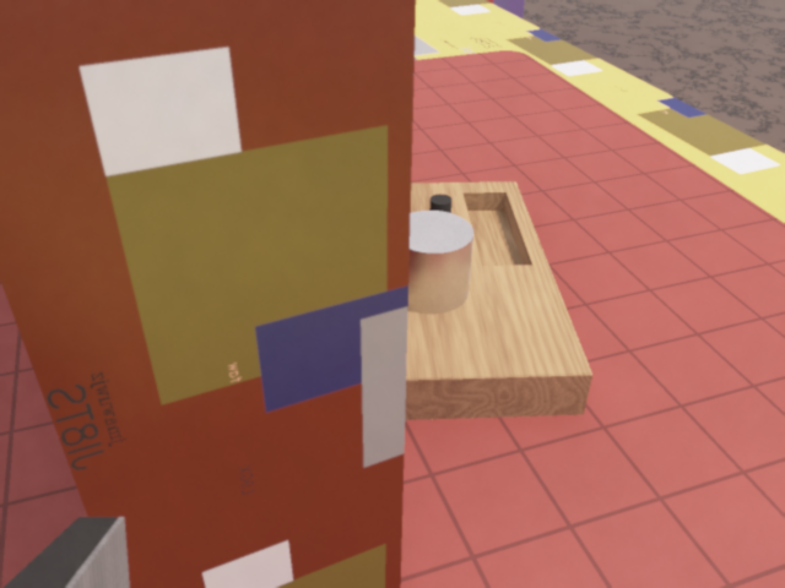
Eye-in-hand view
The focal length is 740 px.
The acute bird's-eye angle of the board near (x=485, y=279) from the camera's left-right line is 87°.
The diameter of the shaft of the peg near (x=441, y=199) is 0.3 in.
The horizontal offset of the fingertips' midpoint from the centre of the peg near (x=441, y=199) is 7.8 in.
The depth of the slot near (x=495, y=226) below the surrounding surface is 0.4 in.
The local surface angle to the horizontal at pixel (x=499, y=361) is 0°.
